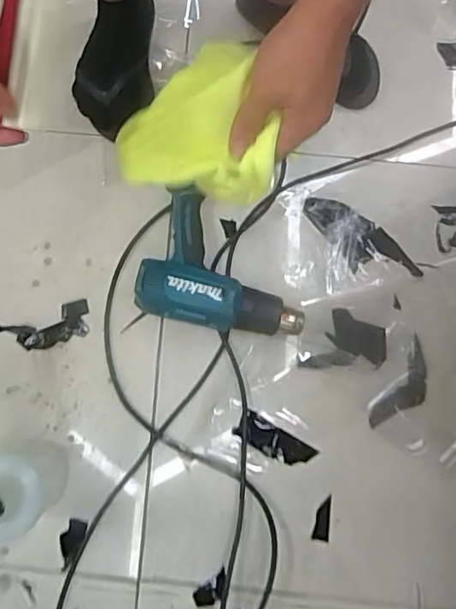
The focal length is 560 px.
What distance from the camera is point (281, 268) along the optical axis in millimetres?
840

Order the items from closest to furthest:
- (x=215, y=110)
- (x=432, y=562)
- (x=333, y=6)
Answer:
(x=333, y=6) < (x=215, y=110) < (x=432, y=562)

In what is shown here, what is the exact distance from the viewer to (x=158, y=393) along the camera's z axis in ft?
2.595

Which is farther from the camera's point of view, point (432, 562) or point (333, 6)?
point (432, 562)

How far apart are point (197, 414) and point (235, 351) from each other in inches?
3.91

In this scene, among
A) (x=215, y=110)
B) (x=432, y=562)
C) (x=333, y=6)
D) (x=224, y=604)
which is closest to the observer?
(x=333, y=6)

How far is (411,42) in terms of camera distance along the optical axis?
3.075 ft

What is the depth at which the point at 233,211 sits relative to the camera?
841 mm

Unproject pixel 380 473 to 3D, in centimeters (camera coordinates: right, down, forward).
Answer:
(19.9, 21.8, 83.1)

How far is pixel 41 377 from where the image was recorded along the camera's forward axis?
77.6 cm

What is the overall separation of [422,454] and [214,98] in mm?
609

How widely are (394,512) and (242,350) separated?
0.286 metres

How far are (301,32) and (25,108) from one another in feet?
0.679

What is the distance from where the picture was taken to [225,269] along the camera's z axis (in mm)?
833

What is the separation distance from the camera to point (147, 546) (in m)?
0.763

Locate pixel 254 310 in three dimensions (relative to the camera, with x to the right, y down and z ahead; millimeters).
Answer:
(32, 3, 759)

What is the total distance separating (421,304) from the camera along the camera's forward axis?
34.75 inches

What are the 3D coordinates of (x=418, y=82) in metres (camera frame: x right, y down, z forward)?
(0.318, -0.375, 0.938)

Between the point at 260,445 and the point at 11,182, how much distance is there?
1.707 ft

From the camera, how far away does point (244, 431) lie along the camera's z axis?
31.51 inches

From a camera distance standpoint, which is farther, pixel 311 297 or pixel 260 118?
pixel 311 297

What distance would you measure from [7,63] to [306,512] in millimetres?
664

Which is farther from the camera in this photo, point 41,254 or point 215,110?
point 41,254
